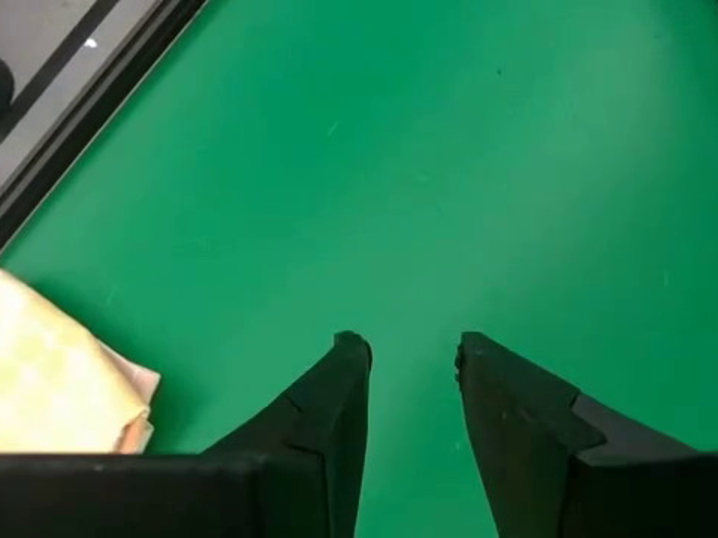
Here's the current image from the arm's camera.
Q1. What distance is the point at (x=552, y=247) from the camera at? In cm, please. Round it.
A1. 31 cm.

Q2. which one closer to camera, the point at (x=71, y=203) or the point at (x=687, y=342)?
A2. The point at (x=687, y=342).

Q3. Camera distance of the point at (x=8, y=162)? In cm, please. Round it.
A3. 150 cm.

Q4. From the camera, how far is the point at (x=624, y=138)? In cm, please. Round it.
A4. 32 cm.

